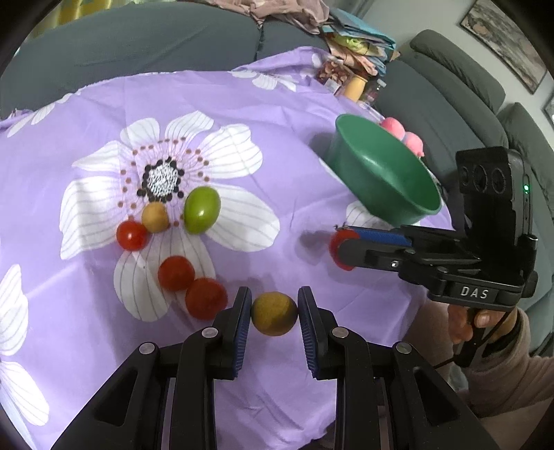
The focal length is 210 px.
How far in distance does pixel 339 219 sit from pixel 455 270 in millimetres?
141

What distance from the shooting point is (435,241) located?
148mm

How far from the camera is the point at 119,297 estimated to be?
0.391 feet

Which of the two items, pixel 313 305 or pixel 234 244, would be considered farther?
pixel 234 244

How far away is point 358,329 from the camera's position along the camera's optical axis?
0.167m

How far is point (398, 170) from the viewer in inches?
13.57

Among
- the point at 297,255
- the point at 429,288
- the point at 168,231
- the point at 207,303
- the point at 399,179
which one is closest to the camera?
the point at 429,288

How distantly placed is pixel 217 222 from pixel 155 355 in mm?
151

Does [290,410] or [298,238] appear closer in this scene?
[290,410]

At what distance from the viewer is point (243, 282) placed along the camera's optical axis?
6.99 inches

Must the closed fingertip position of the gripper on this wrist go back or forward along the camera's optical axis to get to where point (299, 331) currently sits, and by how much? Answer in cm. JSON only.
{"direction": "forward", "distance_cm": 3.3}

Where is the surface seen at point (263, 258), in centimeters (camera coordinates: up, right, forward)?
(-1.9, -1.1, 19.6)

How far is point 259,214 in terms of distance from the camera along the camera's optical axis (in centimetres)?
21.3

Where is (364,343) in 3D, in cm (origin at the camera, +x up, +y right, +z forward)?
(-4.1, 3.4, 6.9)

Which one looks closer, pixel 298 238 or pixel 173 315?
pixel 173 315

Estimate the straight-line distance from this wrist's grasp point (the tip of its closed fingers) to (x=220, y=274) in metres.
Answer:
0.065

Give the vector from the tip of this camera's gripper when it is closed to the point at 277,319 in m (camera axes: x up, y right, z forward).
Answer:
(-0.008, 0.001, -0.024)

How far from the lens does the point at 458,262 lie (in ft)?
0.320

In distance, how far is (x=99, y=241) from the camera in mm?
128

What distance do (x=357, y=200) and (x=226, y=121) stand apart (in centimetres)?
19.7

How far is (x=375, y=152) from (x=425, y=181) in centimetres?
10.9

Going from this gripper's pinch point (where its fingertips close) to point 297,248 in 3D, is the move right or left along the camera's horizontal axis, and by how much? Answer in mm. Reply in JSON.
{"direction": "right", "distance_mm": 21}

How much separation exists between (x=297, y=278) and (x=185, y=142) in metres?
0.184

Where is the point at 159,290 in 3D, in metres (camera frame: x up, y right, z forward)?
(-0.042, -0.090, 0.144)

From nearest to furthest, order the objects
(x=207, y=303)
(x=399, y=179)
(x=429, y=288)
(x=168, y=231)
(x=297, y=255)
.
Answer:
(x=429, y=288) → (x=207, y=303) → (x=168, y=231) → (x=297, y=255) → (x=399, y=179)

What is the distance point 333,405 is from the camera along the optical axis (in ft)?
0.382
